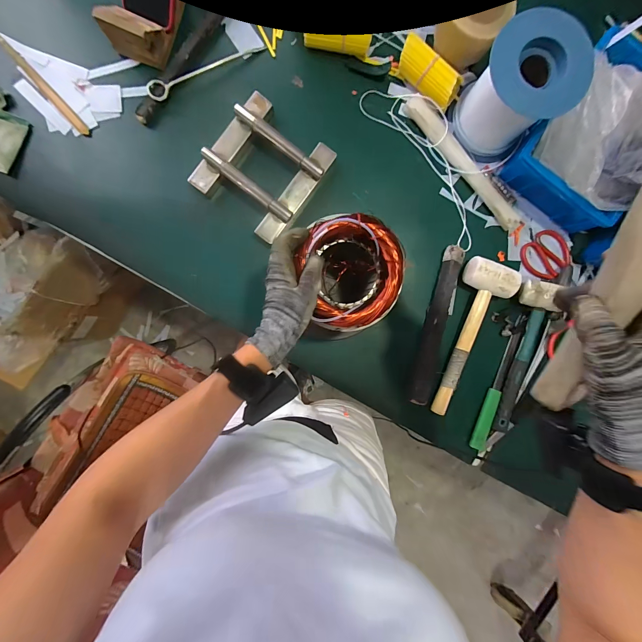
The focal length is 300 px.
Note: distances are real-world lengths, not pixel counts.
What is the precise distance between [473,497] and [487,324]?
132.3cm

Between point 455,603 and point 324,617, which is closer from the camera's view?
point 324,617

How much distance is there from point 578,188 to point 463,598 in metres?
1.530

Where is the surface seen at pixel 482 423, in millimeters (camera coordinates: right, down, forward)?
(305, 193, 571)

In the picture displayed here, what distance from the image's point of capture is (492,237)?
0.569m

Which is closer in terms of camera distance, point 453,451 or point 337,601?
point 337,601

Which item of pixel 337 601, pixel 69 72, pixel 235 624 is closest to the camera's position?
pixel 235 624

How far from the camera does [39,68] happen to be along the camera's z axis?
505 mm

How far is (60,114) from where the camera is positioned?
1.663 ft

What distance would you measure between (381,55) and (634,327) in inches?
23.65

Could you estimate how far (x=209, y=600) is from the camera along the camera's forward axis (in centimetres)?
16.0

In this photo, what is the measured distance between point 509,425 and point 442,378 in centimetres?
14.7

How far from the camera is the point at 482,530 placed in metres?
1.459

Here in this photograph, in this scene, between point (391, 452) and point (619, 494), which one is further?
point (391, 452)

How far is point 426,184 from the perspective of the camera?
0.569 m

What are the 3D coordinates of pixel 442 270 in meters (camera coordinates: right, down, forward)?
(0.224, -0.093, 0.557)

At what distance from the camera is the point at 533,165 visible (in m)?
0.496

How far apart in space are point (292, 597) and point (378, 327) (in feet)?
1.496

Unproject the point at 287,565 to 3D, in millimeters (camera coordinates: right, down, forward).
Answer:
(-21, 151, 186)

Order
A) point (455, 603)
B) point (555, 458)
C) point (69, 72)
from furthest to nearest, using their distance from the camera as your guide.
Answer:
point (455, 603)
point (69, 72)
point (555, 458)

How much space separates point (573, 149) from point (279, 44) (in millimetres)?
523

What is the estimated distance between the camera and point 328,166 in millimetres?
527

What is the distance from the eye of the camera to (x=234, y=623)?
15.3 centimetres
